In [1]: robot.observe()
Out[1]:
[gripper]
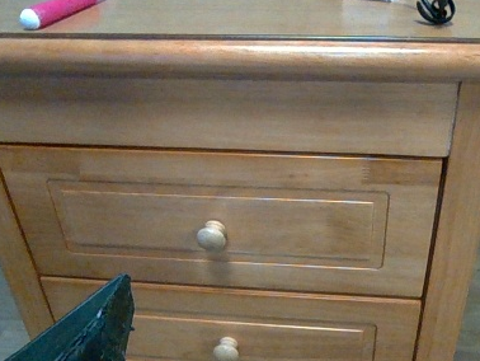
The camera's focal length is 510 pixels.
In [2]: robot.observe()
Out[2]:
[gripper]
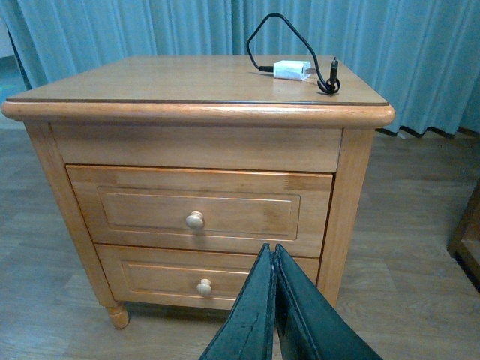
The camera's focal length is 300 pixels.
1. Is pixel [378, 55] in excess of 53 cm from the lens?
Yes.
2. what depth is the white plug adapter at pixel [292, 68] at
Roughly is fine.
42 cm.
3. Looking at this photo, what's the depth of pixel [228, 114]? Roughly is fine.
34 cm.
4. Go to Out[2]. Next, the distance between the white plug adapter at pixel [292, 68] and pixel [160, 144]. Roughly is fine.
21 cm.
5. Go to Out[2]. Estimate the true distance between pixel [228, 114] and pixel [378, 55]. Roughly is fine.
112 cm.
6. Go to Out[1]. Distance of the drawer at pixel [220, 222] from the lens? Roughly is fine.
43 cm.
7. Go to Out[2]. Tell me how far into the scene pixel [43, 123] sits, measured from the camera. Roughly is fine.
38 cm.
